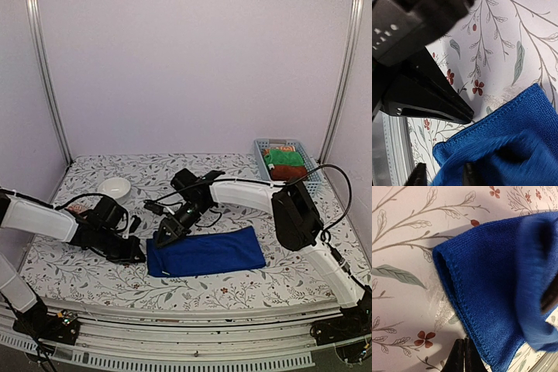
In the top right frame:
Q: What distance is the towel at (510, 158) from the camera at in m? Format: JSON
A: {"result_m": 0.100}
Q: Should you shift left or right to be lined up with the towel at (510, 158)? Format: JSON
A: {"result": "right"}
